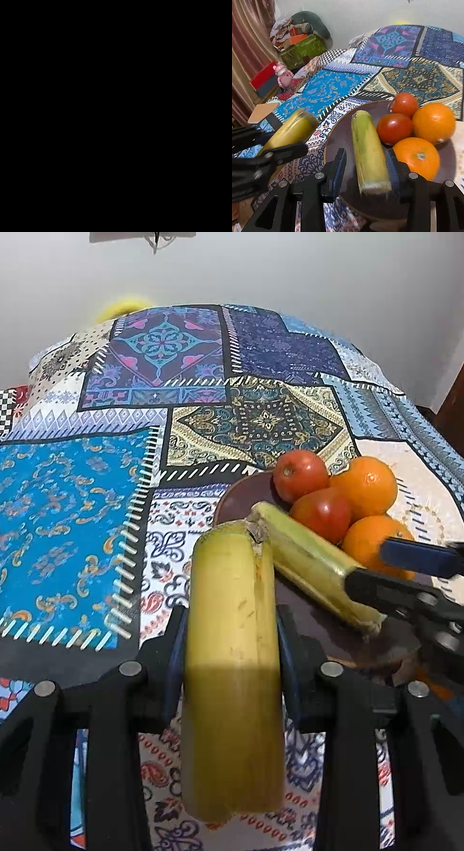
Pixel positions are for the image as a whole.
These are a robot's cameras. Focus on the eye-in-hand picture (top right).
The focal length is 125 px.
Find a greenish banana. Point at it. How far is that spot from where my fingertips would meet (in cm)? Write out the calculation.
Where the fingertips would meet: pixel (365, 156), depth ≈ 12.9 cm
Greenish banana: pixel (368, 148), depth ≈ 14.1 cm
Forward = object depth − fingertip depth = 14.1 − 12.9 = 1.2 cm
Right of the fingertips ≈ 0.3 cm
Down from the fingertips ≈ -0.7 cm
Straight-line distance = √(forward² + right² + down²) = √(1.2² + 0.3² + (-0.7)²) = 1.4 cm
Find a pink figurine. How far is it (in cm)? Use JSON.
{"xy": [284, 75], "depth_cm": 72.4}
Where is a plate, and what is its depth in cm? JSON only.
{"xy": [340, 134], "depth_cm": 18.5}
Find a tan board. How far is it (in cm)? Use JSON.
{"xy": [263, 111], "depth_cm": 48.9}
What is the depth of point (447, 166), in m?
0.141
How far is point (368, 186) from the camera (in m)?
0.113
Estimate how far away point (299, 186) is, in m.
0.067
